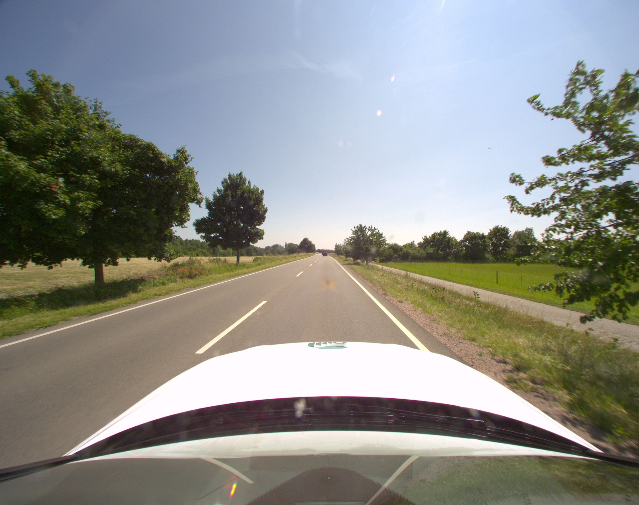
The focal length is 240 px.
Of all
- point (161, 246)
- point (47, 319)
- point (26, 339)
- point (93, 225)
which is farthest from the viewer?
point (161, 246)

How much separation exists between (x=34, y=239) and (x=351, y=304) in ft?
32.8

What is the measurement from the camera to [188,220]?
38.9 feet

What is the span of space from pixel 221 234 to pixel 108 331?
19066mm

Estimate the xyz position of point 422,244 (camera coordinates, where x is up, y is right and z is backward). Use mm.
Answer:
(1488, 23997, -58213)

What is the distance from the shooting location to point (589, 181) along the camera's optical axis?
369cm

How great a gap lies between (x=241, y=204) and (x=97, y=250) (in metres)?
16.9

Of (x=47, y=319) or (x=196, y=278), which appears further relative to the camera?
(x=196, y=278)

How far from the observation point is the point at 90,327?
5166 millimetres

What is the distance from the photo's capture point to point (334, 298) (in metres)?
7.93

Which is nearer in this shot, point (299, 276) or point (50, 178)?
point (50, 178)

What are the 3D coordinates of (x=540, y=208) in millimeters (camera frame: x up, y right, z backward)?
(686, 3540, -3915)

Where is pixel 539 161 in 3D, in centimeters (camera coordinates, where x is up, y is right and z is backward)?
(111, 270, -299)

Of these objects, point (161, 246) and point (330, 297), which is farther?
point (161, 246)

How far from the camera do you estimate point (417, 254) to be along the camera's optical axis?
53.9 meters

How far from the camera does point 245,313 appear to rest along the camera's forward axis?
6096 mm

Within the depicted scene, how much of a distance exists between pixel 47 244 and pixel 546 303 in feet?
68.2

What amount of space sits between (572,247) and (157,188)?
11731 millimetres

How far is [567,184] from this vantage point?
3.41 metres

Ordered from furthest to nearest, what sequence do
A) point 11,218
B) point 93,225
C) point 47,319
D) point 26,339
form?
point 93,225
point 11,218
point 47,319
point 26,339

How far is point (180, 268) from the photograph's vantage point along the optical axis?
13.4m

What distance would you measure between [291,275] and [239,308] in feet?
30.2

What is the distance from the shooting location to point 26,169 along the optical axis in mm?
6100
